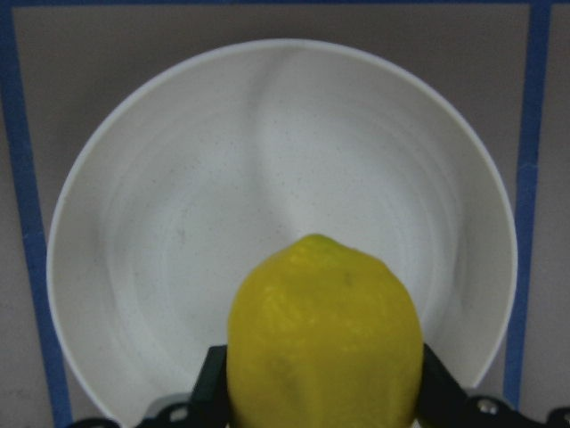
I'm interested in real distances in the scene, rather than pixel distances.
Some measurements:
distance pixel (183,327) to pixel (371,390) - 10.8 cm
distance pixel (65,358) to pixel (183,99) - 14.1 cm
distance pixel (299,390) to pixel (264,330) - 2.0 cm
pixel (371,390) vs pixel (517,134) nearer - pixel (371,390)
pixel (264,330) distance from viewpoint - 12.2 cm
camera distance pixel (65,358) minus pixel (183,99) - 3.7 cm
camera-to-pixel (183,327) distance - 20.0 cm
